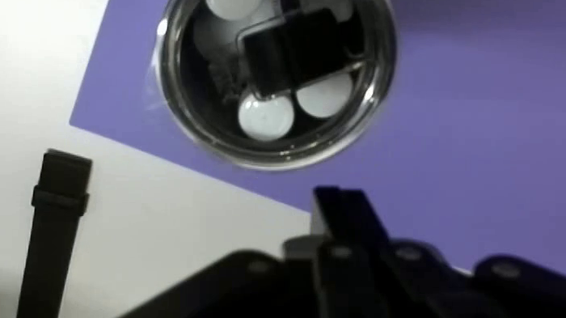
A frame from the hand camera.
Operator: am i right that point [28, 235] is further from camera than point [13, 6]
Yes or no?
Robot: Yes.
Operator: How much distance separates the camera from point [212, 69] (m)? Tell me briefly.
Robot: It's about 0.218 m away.
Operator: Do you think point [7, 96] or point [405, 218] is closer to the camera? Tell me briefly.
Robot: Should be point [7, 96].
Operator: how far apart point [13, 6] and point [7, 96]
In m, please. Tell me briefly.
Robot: Estimated: 0.049 m.
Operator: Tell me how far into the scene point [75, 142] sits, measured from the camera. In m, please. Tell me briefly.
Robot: 0.323 m.
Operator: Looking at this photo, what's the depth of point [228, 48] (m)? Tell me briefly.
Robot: 0.220 m or so.
